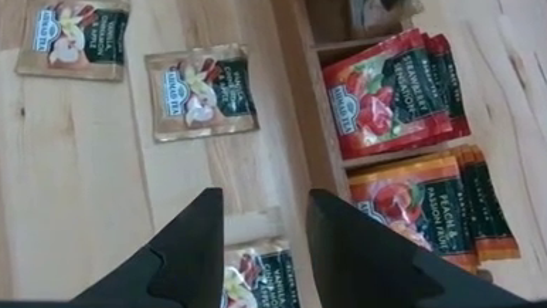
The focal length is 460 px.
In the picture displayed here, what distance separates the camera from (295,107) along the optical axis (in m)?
0.34

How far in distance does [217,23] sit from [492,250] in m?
0.23

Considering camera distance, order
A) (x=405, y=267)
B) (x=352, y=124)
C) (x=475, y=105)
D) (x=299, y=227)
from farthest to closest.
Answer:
(x=475, y=105) → (x=299, y=227) → (x=352, y=124) → (x=405, y=267)

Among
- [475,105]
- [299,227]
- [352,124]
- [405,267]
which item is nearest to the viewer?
[405,267]

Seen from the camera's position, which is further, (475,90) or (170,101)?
(475,90)

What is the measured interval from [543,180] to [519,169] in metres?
0.02

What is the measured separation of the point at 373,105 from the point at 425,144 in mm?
38

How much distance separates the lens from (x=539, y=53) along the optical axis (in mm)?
391

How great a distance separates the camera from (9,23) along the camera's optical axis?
0.31m

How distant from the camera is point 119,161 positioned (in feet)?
1.01

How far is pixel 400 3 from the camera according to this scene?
294 mm

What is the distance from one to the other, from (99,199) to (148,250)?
249mm

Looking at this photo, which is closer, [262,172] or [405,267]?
[405,267]

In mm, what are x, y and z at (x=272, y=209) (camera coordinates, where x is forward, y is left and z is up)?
(324, 1, -38)

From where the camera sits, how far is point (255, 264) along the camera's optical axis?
12.24 inches

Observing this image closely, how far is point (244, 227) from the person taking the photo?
1.044 feet

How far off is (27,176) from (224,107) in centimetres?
14.3

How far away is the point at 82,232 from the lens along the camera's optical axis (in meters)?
0.30

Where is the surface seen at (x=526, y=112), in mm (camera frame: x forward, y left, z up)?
(378, -195, 33)

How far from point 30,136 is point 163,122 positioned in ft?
0.30

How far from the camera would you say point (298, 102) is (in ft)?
1.09

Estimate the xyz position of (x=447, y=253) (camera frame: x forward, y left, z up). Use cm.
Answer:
(27.8, -9.8, -5.6)

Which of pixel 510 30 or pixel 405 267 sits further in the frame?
pixel 510 30
